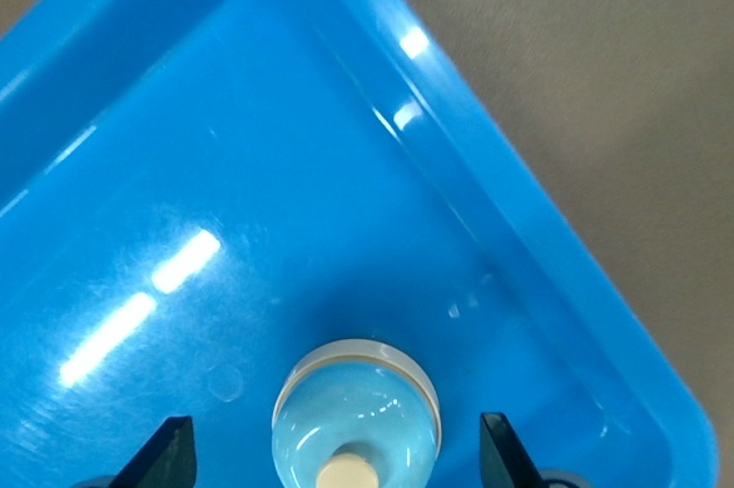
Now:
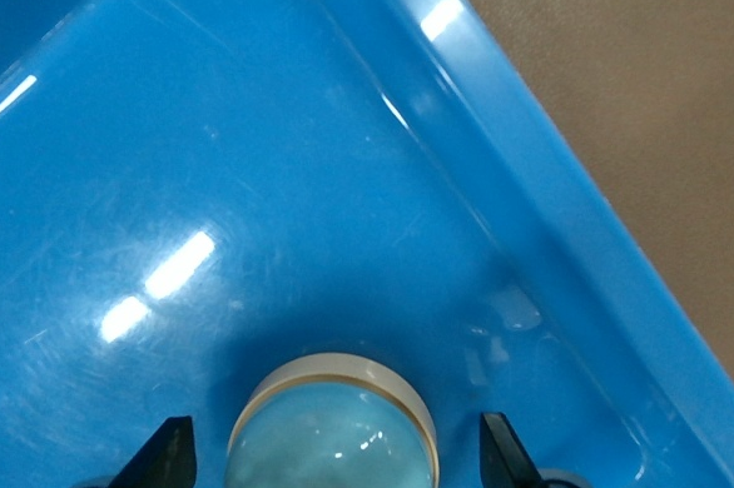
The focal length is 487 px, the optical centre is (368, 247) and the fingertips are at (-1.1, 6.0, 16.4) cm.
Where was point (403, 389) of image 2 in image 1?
[410, 365]
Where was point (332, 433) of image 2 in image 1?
[357, 400]
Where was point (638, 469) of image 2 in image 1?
[601, 429]
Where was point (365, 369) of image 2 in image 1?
[379, 350]
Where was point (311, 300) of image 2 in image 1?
[336, 295]
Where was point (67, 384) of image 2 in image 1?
[139, 368]
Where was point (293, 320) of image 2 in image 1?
[322, 312]
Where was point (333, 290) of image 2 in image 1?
[353, 286]
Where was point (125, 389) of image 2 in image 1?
[187, 371]
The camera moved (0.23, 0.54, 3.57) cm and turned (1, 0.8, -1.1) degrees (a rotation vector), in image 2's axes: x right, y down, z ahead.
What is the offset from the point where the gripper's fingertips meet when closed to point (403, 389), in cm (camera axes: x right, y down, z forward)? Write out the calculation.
In image 1: (410, 365)
Lens distortion: small
Corrected for the turn = (410, 365) rotated by (-1, -0.8, 1.1) degrees = (401, 375)
Parallax in y = 375 - 389 = -14 px
Pixels from centre = 375 - 247 = 128 px
Depth = (focal length * move down - pixels from centre * move ahead) / parallax = (487 * 0.54 - 128 * 3.57) / (-14) = (262.98 - 456.96) / (-14) = -193.98 / (-14) = 13.9 cm
Right of the camera = (x - centre x) * depth / focal length = (403 - 368) * 13.9 / 487 = 1.0 cm
Down from the camera = (y - centre y) * depth / focal length = (389 - 247) * 13.9 / 487 = 4.1 cm
Offset = (right, down, depth) - fingertips = (1.0, 4.1, 13.9) - (-1.1, 6.0, 16.4) = (2.1, -1.9, -2.5) cm
Between the fingers? no
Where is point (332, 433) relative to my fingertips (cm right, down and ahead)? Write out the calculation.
In image 1: (357, 400)
Lens distortion: small
Corrected for the turn = (357, 400) rotated by (-1, -0.8, 1.1) degrees = (347, 409)
Parallax in y = 409 - 433 = -24 px
Pixels from centre = 409 - 247 = 162 px
Depth = (focal length * move down - pixels from centre * move ahead) / parallax = (487 * 0.54 - 162 * 3.57) / (-24) = (262.98 - 578.34) / (-24) = -315.36 / (-24) = 13.1 cm
Right of the camera = (x - centre x) * depth / focal length = (332 - 368) * 13.1 / 487 = -1.0 cm
Down from the camera = (y - centre y) * depth / focal length = (433 - 247) * 13.1 / 487 = 5.0 cm
Offset = (right, down, depth) - fingertips = (-1.0, 5.0, 13.1) - (-1.1, 6.0, 16.4) = (0.1, -1.0, -3.3) cm
Between the fingers? maybe
